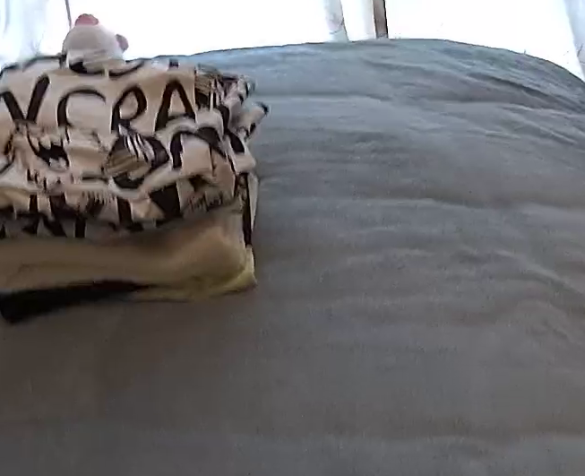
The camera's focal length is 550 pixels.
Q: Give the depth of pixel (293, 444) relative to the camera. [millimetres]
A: about 372mm
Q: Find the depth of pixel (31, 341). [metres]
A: about 0.460m
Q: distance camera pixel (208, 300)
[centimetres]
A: about 50.3cm
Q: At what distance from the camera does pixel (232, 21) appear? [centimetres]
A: about 132.2cm
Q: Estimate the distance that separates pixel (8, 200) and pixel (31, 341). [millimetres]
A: about 137mm
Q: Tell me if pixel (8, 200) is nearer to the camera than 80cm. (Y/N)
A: Y
